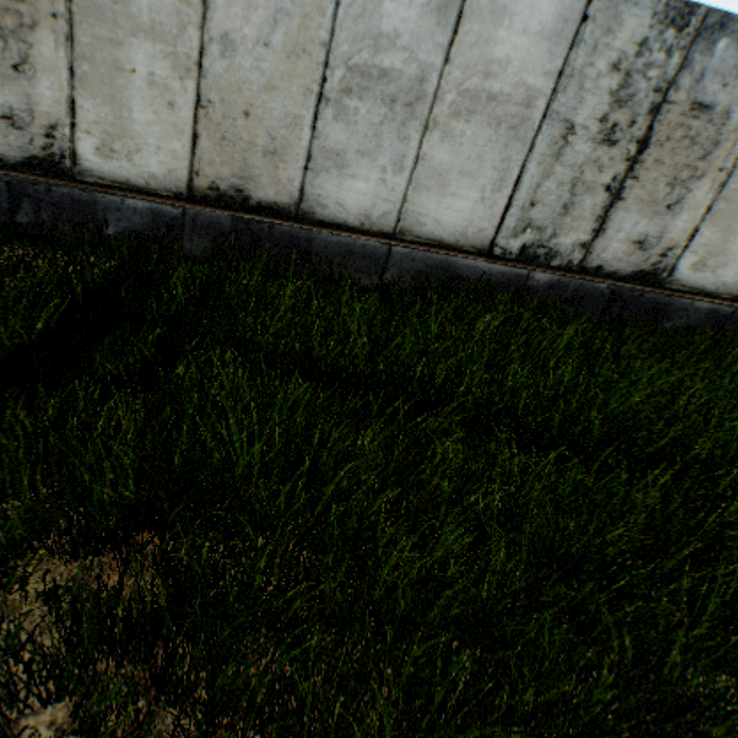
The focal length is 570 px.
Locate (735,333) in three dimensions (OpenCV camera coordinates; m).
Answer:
(5.02, -0.51, 8.31)

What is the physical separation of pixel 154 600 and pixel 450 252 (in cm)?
528

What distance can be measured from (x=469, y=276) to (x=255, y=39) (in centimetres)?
362

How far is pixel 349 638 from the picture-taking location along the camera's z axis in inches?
121

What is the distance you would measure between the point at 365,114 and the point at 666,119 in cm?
334

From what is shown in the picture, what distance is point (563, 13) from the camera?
5704mm

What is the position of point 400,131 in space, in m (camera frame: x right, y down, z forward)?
(0.32, -2.56, 6.10)

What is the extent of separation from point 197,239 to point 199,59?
187cm

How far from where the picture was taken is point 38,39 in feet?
16.6

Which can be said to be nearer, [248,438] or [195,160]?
[248,438]

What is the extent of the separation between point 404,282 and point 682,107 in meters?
3.51

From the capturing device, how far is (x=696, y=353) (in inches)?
301

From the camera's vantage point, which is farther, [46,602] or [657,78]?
[657,78]

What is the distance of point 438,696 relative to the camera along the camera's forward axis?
281 centimetres

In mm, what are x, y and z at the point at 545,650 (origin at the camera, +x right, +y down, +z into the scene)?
(956, 1543, 3250)

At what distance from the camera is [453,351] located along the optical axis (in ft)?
20.3

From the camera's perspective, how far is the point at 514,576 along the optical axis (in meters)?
3.77

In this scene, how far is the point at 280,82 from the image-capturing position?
5625mm

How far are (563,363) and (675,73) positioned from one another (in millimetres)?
3301

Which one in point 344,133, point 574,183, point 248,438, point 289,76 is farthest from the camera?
point 574,183

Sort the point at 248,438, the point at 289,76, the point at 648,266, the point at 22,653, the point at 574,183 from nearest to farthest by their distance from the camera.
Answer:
the point at 22,653, the point at 248,438, the point at 289,76, the point at 574,183, the point at 648,266

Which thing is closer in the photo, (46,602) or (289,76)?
(46,602)

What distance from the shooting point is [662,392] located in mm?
6398
